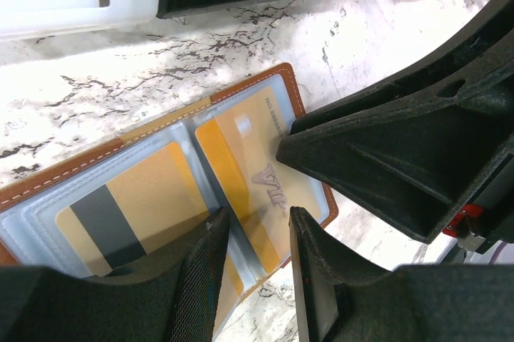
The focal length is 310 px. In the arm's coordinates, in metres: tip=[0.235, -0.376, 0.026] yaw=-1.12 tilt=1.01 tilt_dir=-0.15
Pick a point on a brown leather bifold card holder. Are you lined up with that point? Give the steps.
Brown leather bifold card holder: at (96, 153)
Going straight down, the gripper lands at: (244, 209)
Gap right in the image ≈ -0.065 m
Gap up in the image ≈ 0.029 m
Image right, in the arm's axes = (cos(yaw), sin(yaw)) = (cos(-1.12), sin(-1.12)) = (0.436, -0.900)
Image up, in the arm's axes = (-sin(yaw), cos(yaw)) = (0.900, 0.436)
Move = gap right · image right + gap up · image up = -0.065 · (0.436, -0.900) + 0.029 · (0.900, 0.436) = (-0.002, 0.071) m
Target = tip + move = (0.235, -0.376) + (-0.002, 0.071) = (0.233, -0.305) m
Length of the move = √((-0.002)² + 0.071²) = 0.071 m
Lined up (within 0.02 m)? 0.071 ≥ 0.02, so no
